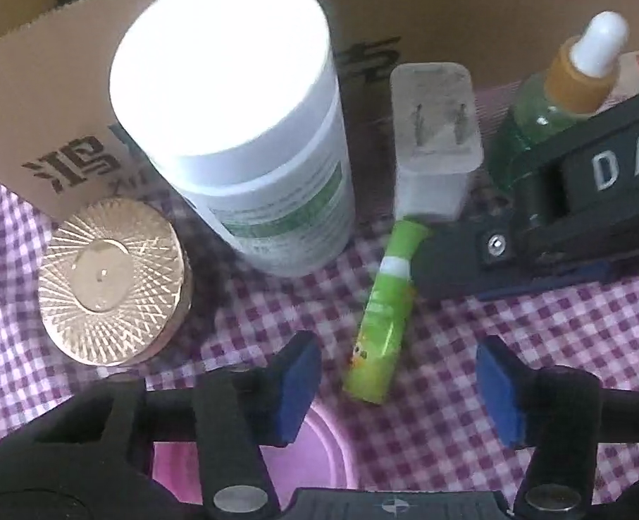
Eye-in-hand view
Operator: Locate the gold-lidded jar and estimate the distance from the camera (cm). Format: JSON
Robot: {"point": [111, 283], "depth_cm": 16.4}
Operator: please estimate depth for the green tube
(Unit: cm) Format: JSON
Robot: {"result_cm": 17.6}
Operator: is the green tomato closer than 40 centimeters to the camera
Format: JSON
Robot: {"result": null}
